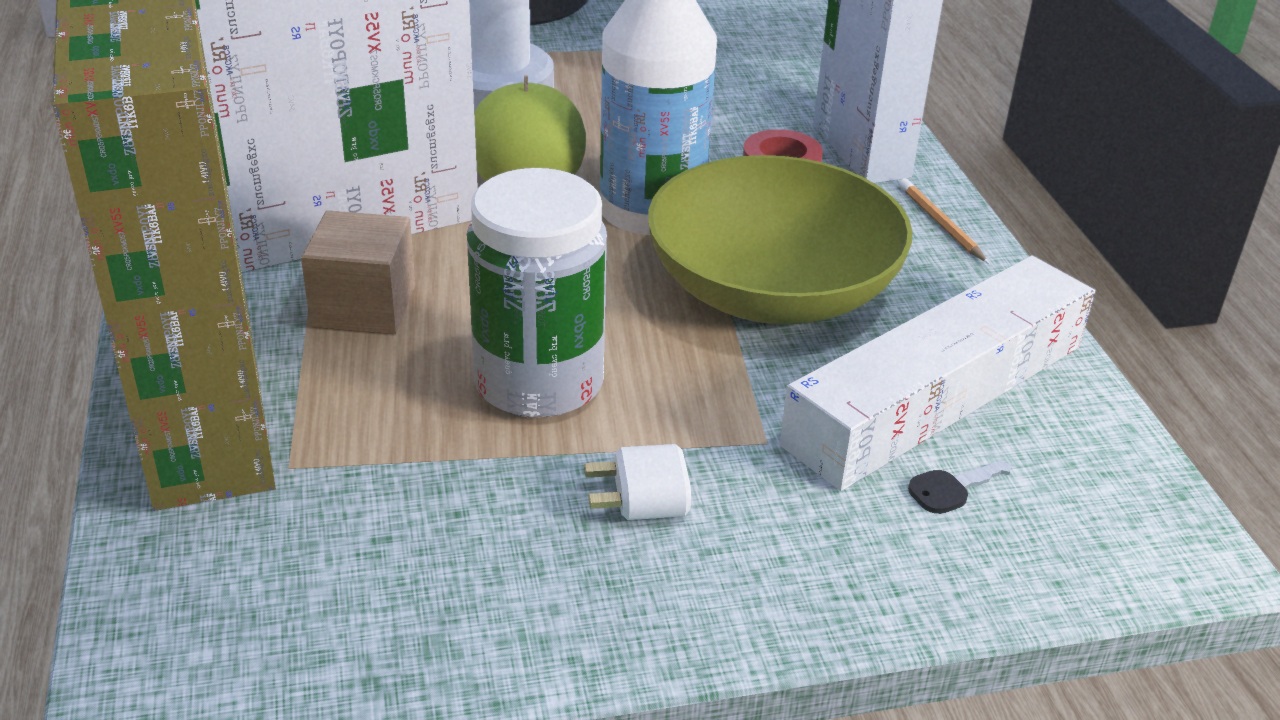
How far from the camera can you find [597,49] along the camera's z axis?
3.552 feet

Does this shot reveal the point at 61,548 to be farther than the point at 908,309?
Yes

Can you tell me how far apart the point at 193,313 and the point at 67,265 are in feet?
5.732

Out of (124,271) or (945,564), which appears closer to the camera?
(124,271)

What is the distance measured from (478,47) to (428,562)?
438mm

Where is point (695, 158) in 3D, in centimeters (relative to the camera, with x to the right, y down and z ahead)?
(3.4, -12.3, 85.0)

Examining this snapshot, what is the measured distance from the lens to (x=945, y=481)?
0.695 metres

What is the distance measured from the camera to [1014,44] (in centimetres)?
296.9

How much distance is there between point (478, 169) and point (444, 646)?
0.370 meters

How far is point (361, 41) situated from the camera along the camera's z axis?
2.543ft

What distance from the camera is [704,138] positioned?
850 millimetres

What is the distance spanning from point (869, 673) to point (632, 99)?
376mm

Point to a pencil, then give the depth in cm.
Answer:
[942, 219], 88.8 cm

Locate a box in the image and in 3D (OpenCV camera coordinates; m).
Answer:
[932,370], at (0.148, 0.005, 0.705)

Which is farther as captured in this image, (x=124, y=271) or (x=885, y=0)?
(x=885, y=0)

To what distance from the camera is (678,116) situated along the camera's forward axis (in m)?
0.824

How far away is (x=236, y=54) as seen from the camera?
74.7cm

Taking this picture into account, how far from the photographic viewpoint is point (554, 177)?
2.286ft

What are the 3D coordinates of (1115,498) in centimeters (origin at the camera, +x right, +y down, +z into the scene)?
(23.7, 6.9, 69.4)
